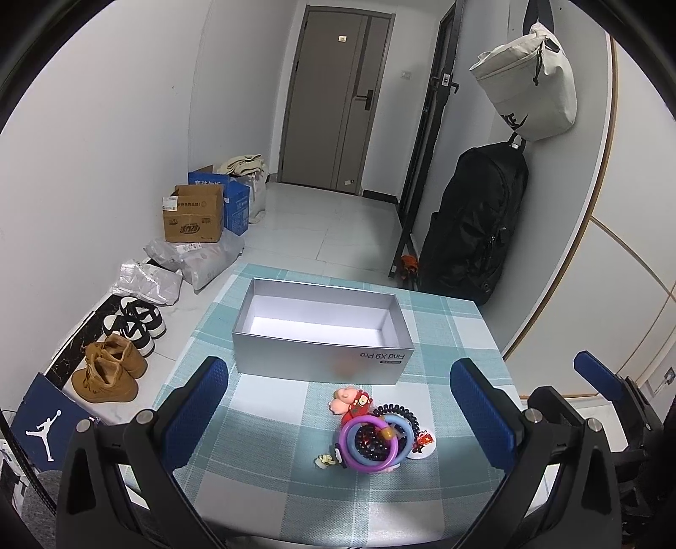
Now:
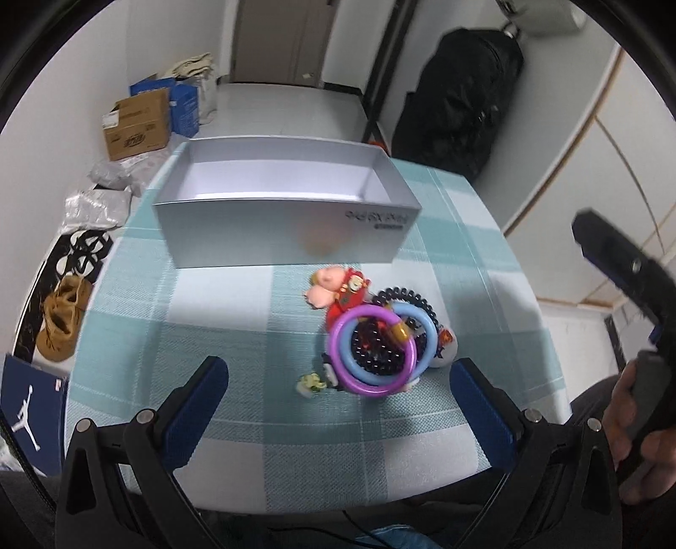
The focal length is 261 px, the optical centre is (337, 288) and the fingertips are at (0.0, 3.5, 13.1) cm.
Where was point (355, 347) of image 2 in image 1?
[358, 441]
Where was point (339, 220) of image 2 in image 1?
[355, 357]
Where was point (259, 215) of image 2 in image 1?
[303, 351]
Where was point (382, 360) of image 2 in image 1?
[375, 451]
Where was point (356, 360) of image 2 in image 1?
[358, 450]
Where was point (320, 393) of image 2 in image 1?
[330, 467]
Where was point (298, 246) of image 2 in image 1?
[327, 370]
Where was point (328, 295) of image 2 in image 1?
[344, 406]
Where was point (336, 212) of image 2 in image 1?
[353, 353]
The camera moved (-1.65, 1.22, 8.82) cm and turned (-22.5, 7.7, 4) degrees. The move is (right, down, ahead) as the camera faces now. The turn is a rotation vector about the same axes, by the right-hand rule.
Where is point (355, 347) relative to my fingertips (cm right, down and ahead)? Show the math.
In image 1: (358, 441)
Lens distortion: too large to triangulate
Depth by eye ≈ 16.0 cm
Right of the camera = (x - centre x) · depth / focal length = (355 - 337) · 16.0 / 261 = 1.1 cm
Down from the camera = (y - centre y) · depth / focal length = (347 - 288) · 16.0 / 261 = 3.6 cm
From the fingertips = (right, down, depth) - fingertips = (1.1, 3.6, 16.0) - (0.0, 3.5, 13.1) = (1.1, 0.1, 2.9) cm
Between the fingers? no
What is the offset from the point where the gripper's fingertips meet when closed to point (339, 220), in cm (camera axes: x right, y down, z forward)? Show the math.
In image 1: (355, 357)
Lens distortion: too large to triangulate
Depth by eye ≈ 16.9 cm
Right of the camera = (x - centre x) · depth / focal length = (339 - 337) · 16.9 / 261 = 0.1 cm
Down from the camera = (y - centre y) · depth / focal length = (220 - 288) · 16.9 / 261 = -4.4 cm
From the fingertips = (right, down, depth) - fingertips = (0.1, -4.4, 16.9) - (0.0, 3.5, 13.1) = (0.1, -7.9, 3.8) cm
Between the fingers? no
